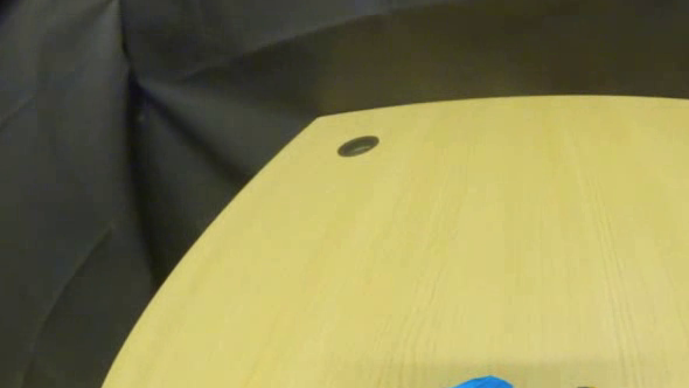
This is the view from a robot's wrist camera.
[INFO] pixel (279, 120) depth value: 724 mm
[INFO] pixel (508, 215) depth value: 271 mm
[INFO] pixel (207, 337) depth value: 271 mm
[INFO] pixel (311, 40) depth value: 596 mm
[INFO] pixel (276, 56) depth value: 644 mm
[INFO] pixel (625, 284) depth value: 174 mm
